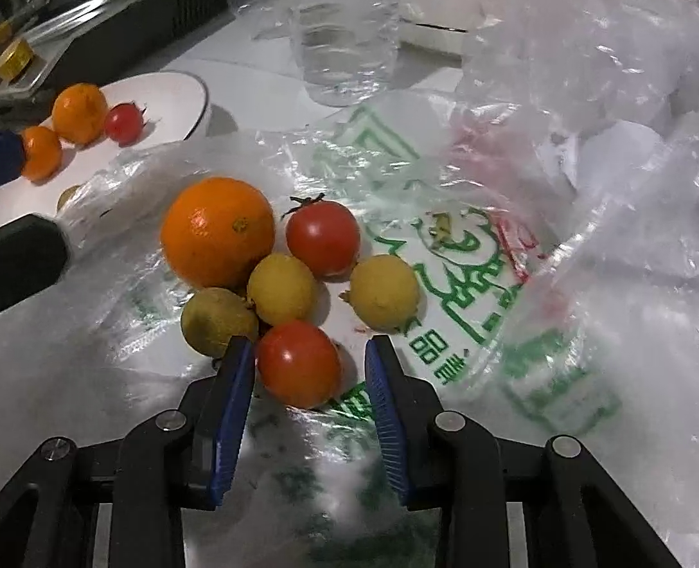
[request] hey which is further back, the spot at pixel (x=617, y=205) or the spot at pixel (x=89, y=362)
Reply in plain English.
[reply] I think the spot at pixel (x=89, y=362).
[request] Between the spot at pixel (x=529, y=266) and the spot at pixel (x=42, y=142), what's closest to the camera? Reply in plain English.
[reply] The spot at pixel (x=529, y=266) sits closer.
[request] does the camera sit more than 6.7 cm from the spot at pixel (x=356, y=296)
[reply] yes
[request] I need to know which of the spot at pixel (x=259, y=178) and the spot at pixel (x=531, y=151) is farther from the camera. Reply in plain English.
[reply] The spot at pixel (x=259, y=178) sits farther back.
[request] How far would I have to move to get from the spot at pixel (x=531, y=151) to the spot at pixel (x=259, y=178) in a straight line in cm? Reply in plain English.
[reply] approx 11 cm
